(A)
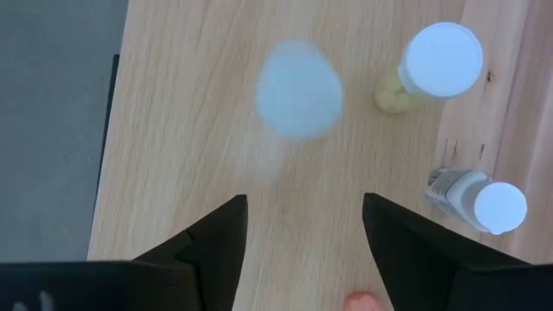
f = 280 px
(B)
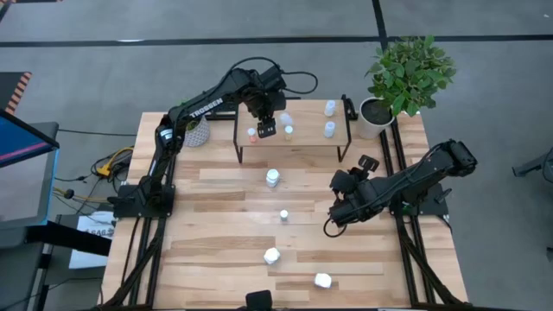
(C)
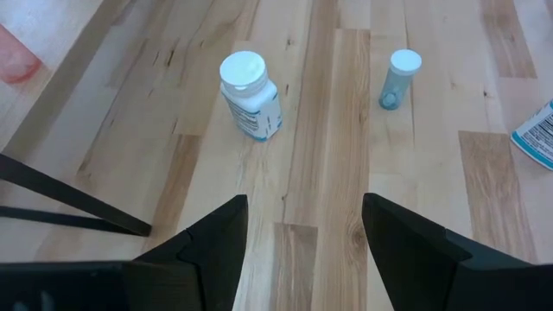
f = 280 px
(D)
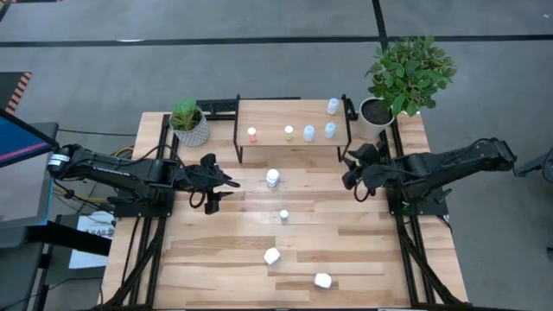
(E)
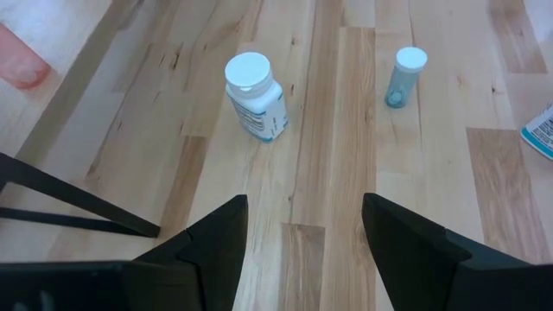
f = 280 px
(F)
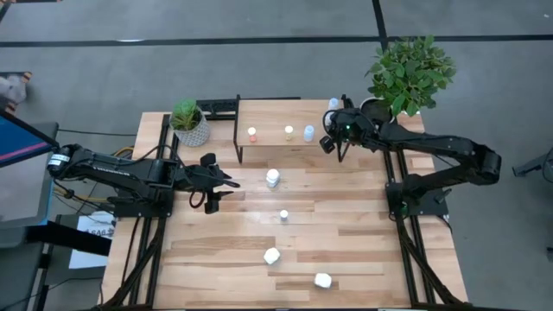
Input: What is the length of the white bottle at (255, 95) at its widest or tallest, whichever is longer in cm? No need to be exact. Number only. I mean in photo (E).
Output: 9
